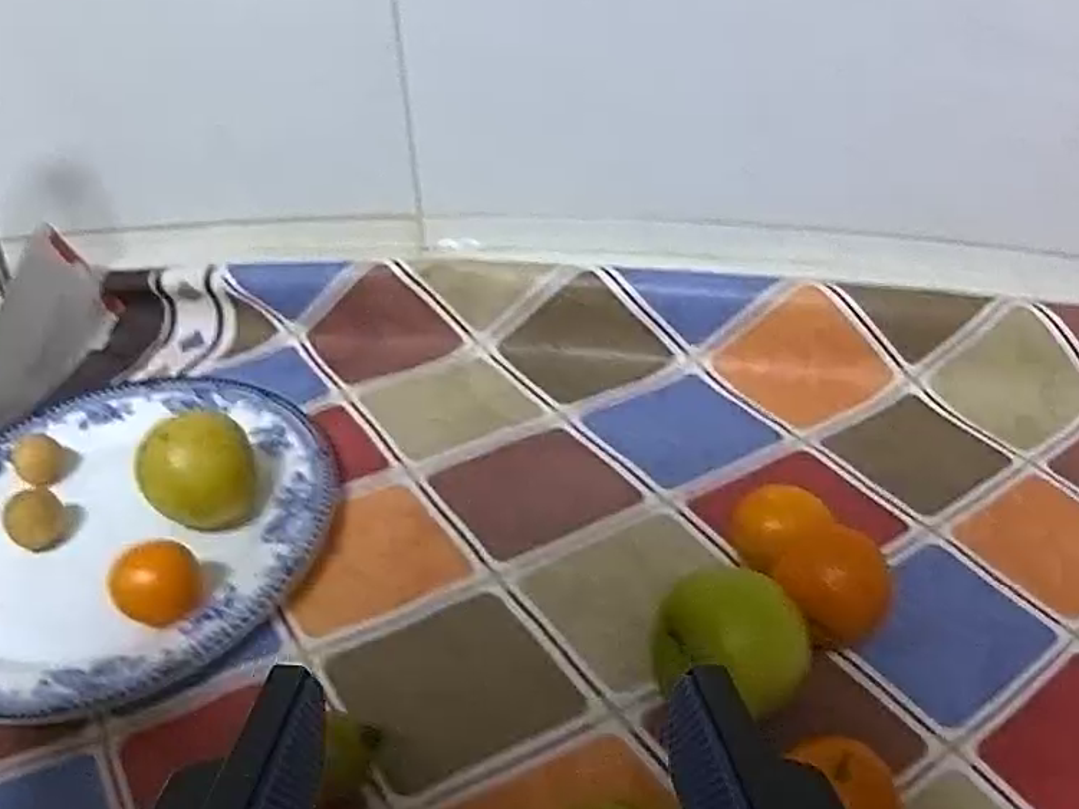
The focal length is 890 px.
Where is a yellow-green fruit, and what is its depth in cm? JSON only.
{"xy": [193, 466], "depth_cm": 33.4}
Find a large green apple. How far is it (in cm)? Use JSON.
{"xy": [719, 615], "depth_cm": 24.5}
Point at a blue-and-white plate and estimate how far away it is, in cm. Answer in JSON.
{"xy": [25, 635], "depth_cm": 30.9}
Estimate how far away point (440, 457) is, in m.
0.39
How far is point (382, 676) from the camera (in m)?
0.29
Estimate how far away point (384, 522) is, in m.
0.35
